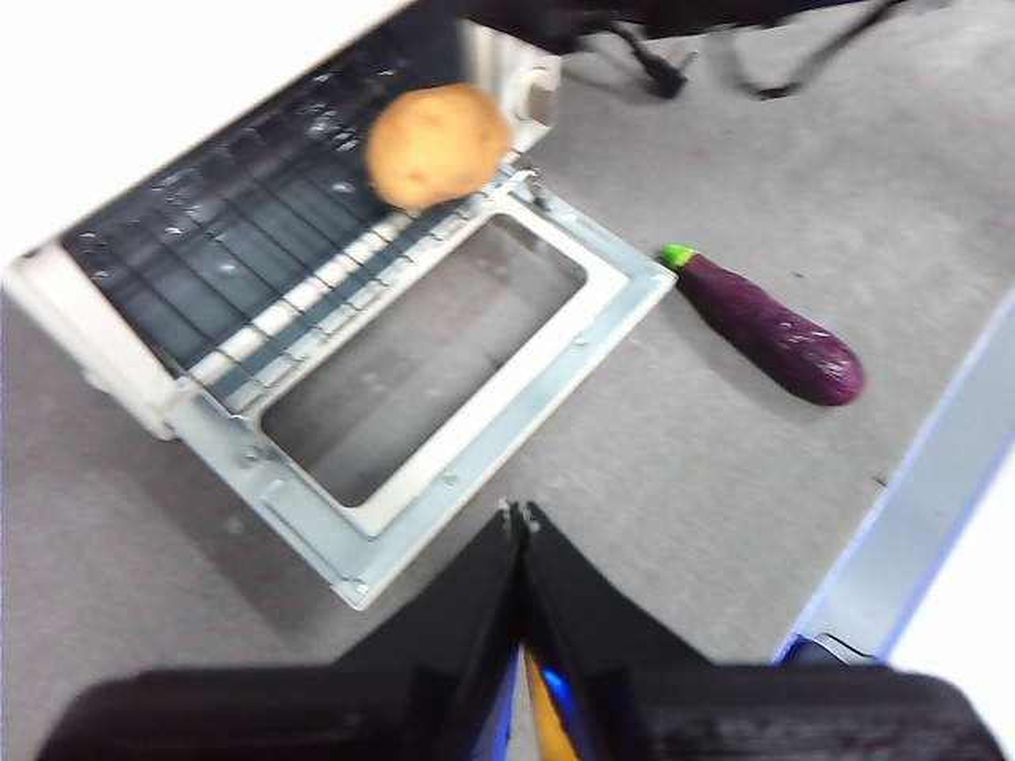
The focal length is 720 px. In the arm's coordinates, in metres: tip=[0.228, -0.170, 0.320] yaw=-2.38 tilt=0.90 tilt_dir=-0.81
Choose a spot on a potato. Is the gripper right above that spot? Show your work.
Potato: at (438, 145)
Where the gripper would land: (523, 731)
Error right in the image ≈ -0.047 m
Error up in the image ≈ 0.285 m
Image right, in the arm's axes = (cos(yaw), sin(yaw)) = (cos(-2.38), sin(-2.38)) = (-0.724, -0.690)
Image up, in the arm's axes = (-sin(yaw), cos(yaw)) = (0.690, -0.724)
Move = error right × image right + error up × image up = -0.047 × (-0.724, -0.690) + 0.285 × (0.690, -0.724) = (0.231, -0.174) m
New position = tip + move = (0.228, -0.170) + (0.231, -0.174) = (0.459, -0.344) m
Length of the move = √(0.231² + (-0.174)²) = 0.289 m
Lined up (within 0.02 m)? 0.289 ≥ 0.02, so no
